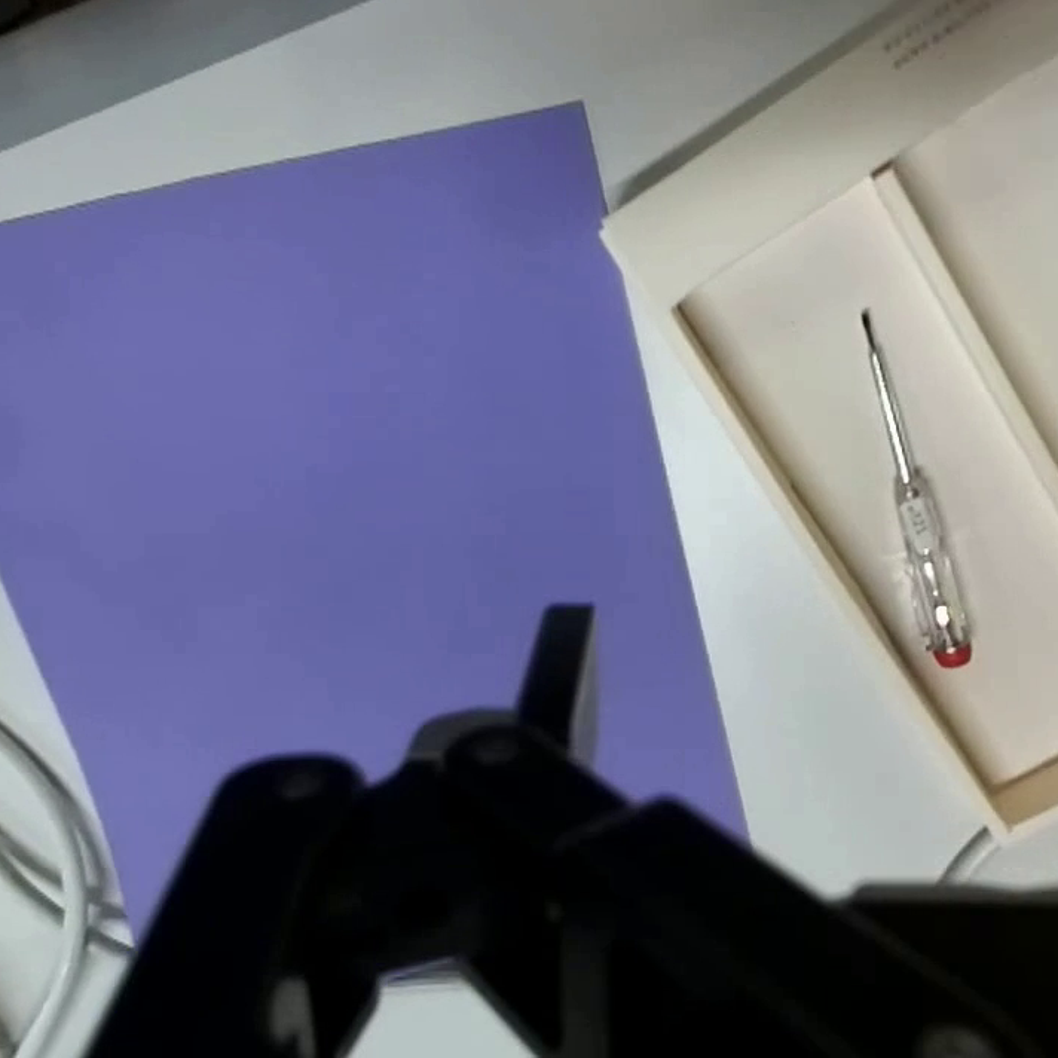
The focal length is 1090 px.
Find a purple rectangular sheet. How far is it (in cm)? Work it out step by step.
Location: (278, 369)
Edge pixels: (14, 606), (659, 461)
Span in pixels = sqrt((659 - 14)^2 + (606 - 461)^2) = 661 px
Real span: about 25.7 cm
Depth = focal length * real span / span in pixels = 1090 * 25.7 / 661 = 42.4 cm
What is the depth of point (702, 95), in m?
0.374
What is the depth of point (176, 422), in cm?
40.4
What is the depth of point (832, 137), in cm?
35.5
